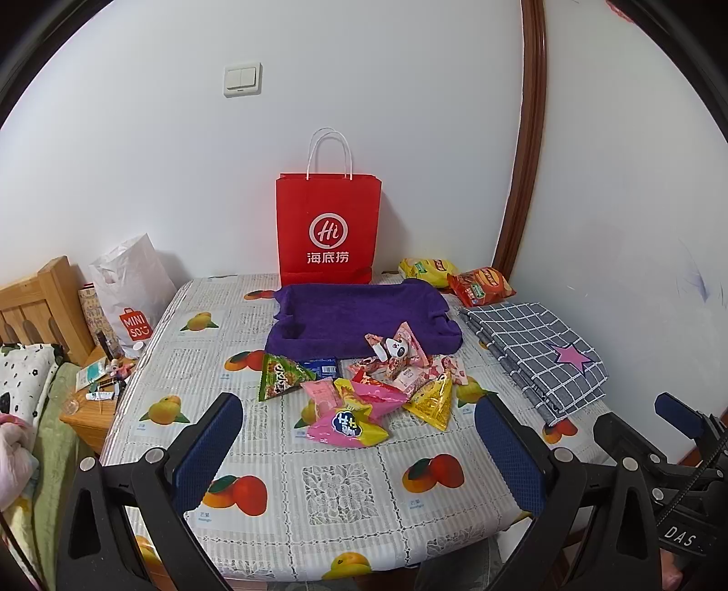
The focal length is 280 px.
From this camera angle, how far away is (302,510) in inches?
9.86

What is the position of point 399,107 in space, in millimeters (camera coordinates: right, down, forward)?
(99, -509, 540)

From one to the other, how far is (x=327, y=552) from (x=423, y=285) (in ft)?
1.877

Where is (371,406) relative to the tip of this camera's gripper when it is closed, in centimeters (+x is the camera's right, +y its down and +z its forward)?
(1.6, 7.3, 19.4)

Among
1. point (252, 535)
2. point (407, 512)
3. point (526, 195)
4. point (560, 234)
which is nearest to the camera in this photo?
point (252, 535)

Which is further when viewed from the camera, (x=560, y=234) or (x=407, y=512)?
(x=560, y=234)

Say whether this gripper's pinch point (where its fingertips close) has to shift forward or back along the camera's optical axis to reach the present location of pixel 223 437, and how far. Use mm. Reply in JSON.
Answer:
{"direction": "back", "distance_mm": 44}

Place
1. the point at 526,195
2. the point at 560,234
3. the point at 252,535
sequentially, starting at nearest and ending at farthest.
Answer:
the point at 252,535
the point at 560,234
the point at 526,195

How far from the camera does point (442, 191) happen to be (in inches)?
27.52

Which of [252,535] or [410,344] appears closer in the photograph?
[252,535]

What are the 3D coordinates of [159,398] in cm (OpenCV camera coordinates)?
(-31.6, 13.0, 34.6)

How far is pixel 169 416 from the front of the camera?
0.324 m

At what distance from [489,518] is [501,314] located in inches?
18.22

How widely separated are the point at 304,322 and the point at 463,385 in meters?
0.324

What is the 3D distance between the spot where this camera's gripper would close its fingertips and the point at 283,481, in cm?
23.5

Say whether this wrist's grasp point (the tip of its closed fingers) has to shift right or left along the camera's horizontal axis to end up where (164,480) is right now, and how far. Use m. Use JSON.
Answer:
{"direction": "left", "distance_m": 0.055}

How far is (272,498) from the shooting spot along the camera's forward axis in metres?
0.258

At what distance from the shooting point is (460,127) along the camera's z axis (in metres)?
0.590

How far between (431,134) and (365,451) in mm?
716

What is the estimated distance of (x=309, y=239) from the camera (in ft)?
1.944

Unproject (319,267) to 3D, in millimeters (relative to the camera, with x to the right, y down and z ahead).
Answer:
(-91, -112, 638)

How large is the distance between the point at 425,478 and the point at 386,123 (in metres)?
0.719

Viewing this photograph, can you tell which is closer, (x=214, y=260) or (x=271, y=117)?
(x=271, y=117)

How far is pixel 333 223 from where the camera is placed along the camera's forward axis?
0.582 metres

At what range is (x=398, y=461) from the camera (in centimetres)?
31.6

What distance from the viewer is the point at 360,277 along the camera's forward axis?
67.8 centimetres

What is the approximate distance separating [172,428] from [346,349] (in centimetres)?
30.6
